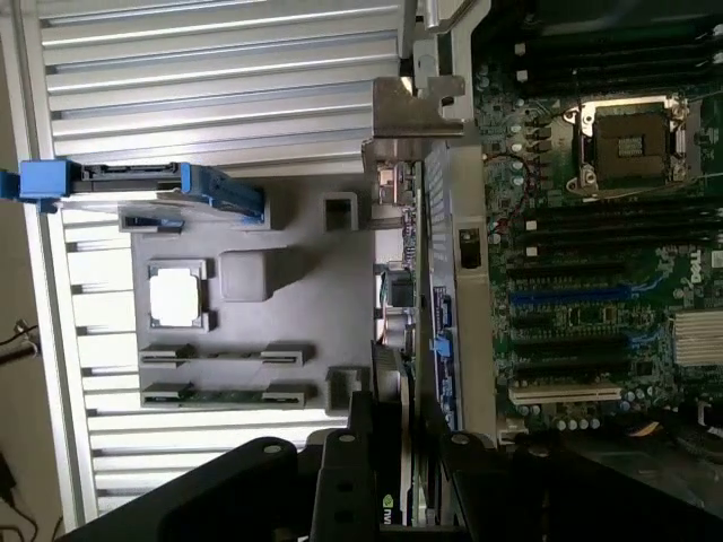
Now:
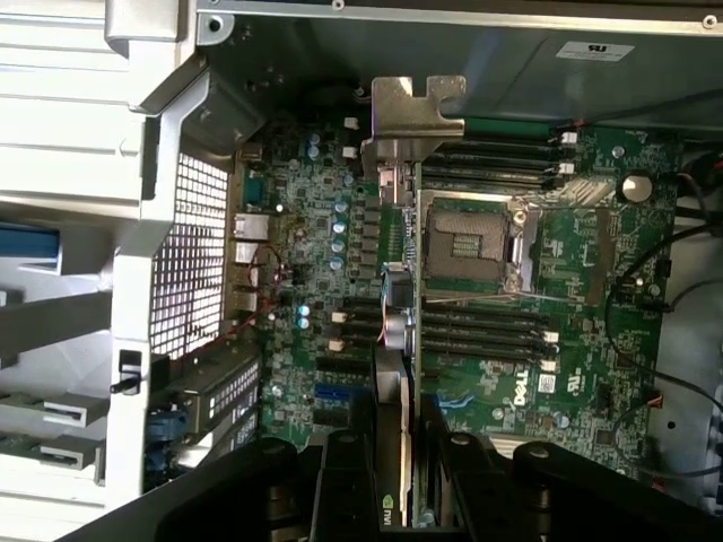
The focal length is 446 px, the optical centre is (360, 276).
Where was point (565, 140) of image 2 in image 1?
[717, 33]
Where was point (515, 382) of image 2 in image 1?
[690, 262]
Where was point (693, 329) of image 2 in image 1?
out of view
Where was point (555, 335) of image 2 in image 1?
out of view
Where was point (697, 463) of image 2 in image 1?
out of view
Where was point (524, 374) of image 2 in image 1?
[697, 253]
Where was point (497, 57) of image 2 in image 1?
out of view
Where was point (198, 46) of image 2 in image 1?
out of view
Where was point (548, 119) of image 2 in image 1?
[694, 17]
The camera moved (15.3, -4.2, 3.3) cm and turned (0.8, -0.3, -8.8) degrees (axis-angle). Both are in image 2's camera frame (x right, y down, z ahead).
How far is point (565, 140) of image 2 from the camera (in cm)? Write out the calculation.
In image 1: (717, 33)
Lens distortion: small
Without the rotation = (717, 33) rotated by (-0.8, 0.3, 8.8) degrees = (751, 97)
Parallax in x = 751 - 565 = 186 px
Pixels from centre = 751 - 360 = 391 px
Depth = (focal length * move right - pixels from centre * move ahead) / parallax = (446 * 15.3 - 391 * 3.3) / 186 = (6823.8 - 1290.3) / 186 = 5533.5 / 186 = 29.8 cm
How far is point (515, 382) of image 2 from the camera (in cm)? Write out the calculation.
In image 1: (690, 262)
Lens distortion: small
Without the rotation = (690, 262) rotated by (-0.8, 0.3, 8.8) degrees = (692, 319)
Parallax in x = 692 - 515 = 177 px
Pixels from centre = 692 - 360 = 332 px
Depth = (focal length * move right - pixels from centre * move ahead) / parallax = (446 * 15.3 - 332 * 3.3) / 177 = (6823.8 - 1095.6) / 177 = 5728.2 / 177 = 32.4 cm
